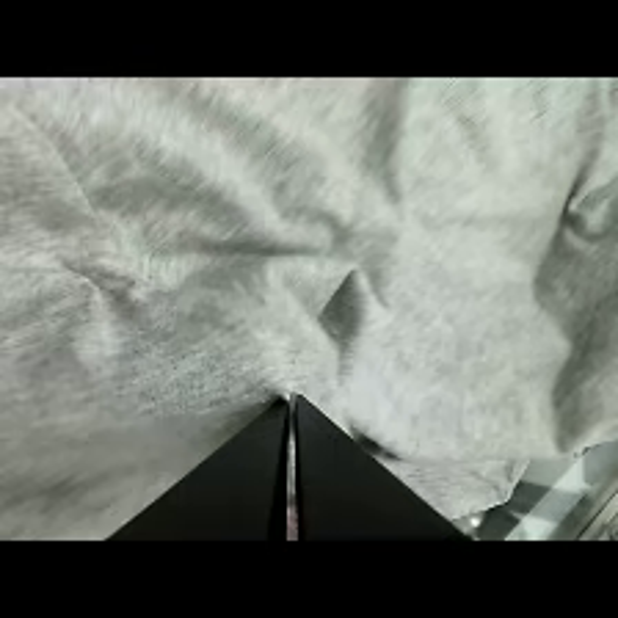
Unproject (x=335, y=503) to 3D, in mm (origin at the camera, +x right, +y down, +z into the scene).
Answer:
(9, 34, 122)

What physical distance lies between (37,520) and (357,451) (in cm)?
6.5

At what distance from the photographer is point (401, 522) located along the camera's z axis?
111 millimetres

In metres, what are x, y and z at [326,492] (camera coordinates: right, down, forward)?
(0.007, 0.033, 0.125)

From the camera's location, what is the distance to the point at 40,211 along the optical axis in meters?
0.178

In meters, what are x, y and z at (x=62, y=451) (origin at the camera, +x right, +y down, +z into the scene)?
(-0.048, 0.028, 0.142)

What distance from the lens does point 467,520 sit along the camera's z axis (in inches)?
16.16

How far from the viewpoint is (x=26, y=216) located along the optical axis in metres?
0.176

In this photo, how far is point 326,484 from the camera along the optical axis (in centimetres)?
12.7

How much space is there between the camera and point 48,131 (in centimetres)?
17.3

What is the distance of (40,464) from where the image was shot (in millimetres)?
130

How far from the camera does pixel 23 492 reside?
0.402ft

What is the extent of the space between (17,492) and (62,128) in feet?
0.324

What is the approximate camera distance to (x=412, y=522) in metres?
0.111
